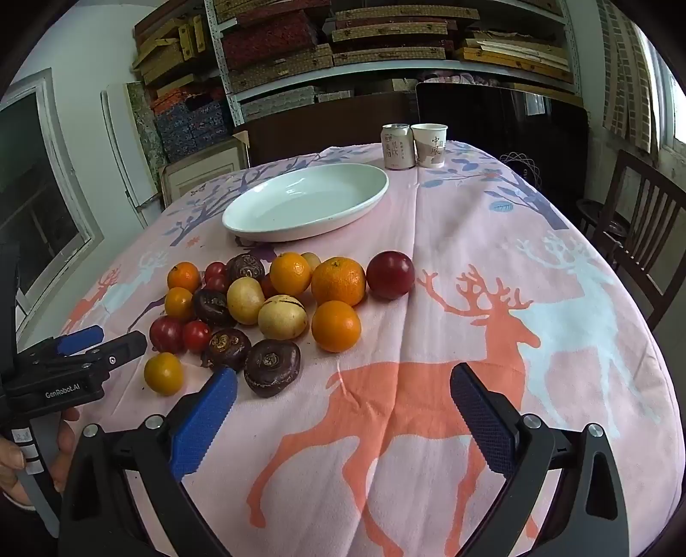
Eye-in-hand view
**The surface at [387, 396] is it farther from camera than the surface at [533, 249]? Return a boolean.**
False

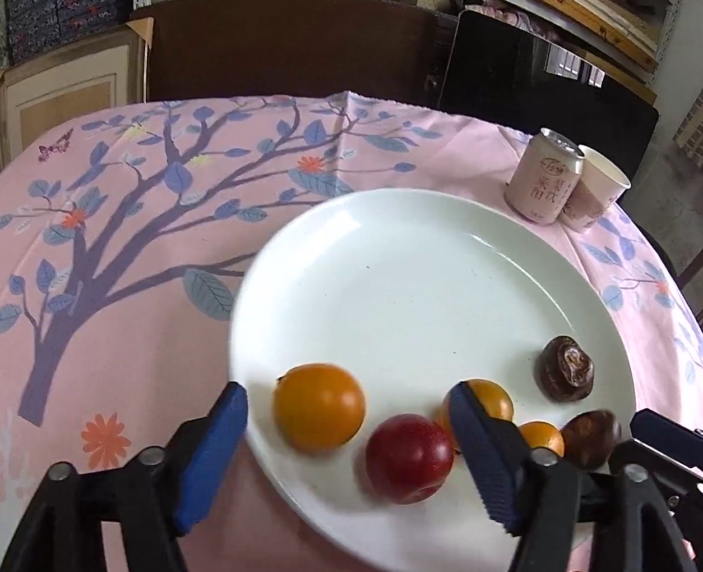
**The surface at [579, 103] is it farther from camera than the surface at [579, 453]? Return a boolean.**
True

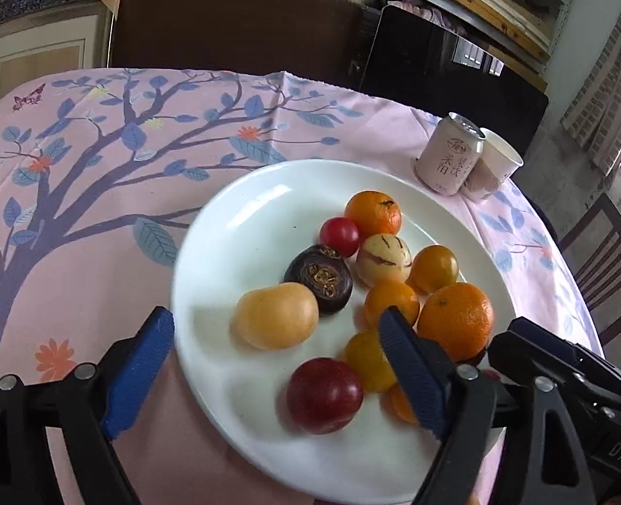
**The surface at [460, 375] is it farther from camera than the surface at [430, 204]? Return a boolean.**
False

